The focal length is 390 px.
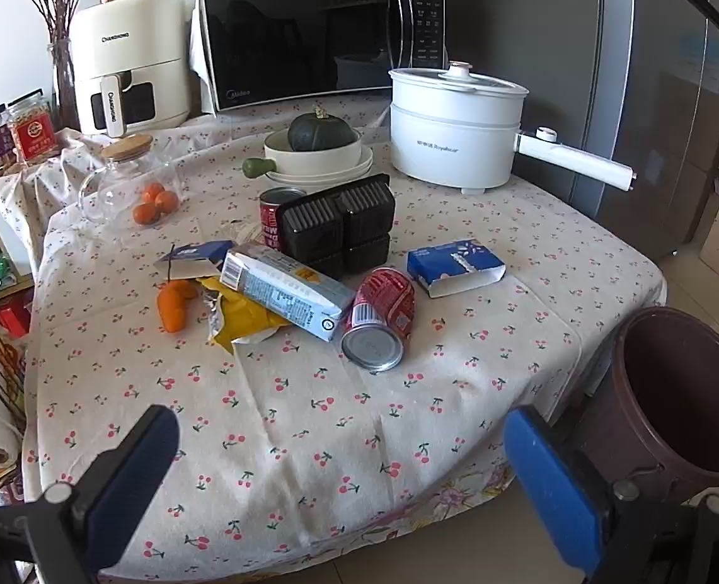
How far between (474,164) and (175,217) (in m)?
0.465

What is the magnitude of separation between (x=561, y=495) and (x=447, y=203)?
1.741 ft

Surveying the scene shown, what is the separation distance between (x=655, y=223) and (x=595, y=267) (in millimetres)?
613

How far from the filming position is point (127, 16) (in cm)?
45.8

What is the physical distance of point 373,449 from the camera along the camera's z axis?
0.270 metres

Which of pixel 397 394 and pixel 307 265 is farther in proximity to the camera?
pixel 307 265

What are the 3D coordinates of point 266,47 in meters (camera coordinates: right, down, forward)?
(-0.150, -0.412, 0.544)

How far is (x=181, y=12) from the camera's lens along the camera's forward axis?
53.5 centimetres

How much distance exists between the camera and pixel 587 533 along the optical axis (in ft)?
0.195

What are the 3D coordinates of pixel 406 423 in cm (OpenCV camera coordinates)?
(3.6, 9.9, 28.0)

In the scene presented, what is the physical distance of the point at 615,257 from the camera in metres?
0.454

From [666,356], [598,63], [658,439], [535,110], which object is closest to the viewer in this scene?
[658,439]

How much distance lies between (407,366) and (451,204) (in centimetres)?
32.0

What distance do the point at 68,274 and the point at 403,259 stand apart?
45.1 centimetres

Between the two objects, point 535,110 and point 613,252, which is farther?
point 535,110

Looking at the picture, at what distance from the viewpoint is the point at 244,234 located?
452 millimetres

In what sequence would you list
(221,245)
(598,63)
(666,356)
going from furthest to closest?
(598,63) → (666,356) → (221,245)

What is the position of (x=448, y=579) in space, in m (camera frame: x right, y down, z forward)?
(0.131, 0.398, 0.419)

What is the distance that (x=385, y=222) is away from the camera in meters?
0.376

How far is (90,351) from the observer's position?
0.327 meters

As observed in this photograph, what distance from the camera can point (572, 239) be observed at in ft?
1.606

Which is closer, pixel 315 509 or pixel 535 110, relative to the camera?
pixel 315 509

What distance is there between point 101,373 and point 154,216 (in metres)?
0.292
